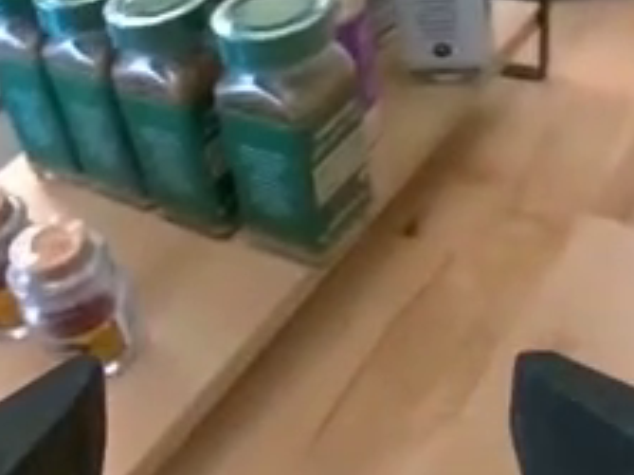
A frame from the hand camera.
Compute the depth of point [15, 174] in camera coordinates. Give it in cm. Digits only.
47.3
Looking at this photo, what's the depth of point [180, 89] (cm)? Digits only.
35.8
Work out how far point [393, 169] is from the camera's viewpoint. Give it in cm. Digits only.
42.8
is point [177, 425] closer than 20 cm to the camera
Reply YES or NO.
NO.
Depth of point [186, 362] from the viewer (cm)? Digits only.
35.5
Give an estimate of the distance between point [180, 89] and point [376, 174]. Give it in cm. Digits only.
11.0
